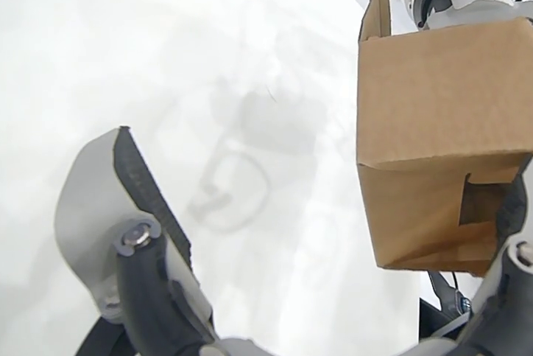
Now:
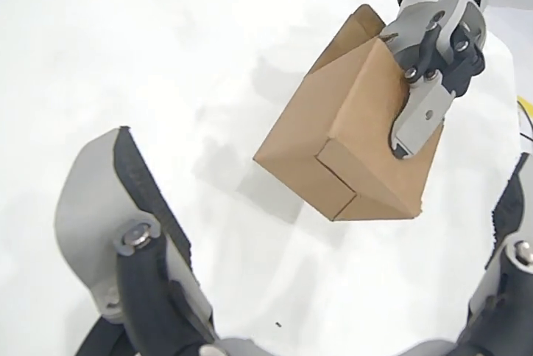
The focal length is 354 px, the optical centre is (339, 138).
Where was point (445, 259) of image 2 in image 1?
[349, 285]
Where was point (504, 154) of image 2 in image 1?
hidden
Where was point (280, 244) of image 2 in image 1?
hidden
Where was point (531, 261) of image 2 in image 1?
on the gripper
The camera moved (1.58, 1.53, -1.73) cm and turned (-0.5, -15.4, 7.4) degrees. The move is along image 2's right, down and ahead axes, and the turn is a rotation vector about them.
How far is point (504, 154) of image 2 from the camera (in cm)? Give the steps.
In image 1: hidden, so can't triangulate
Depth by eye: about 52.2 cm
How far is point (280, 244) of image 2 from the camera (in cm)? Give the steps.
In image 1: hidden, so can't triangulate
Depth by eye: about 28.6 cm
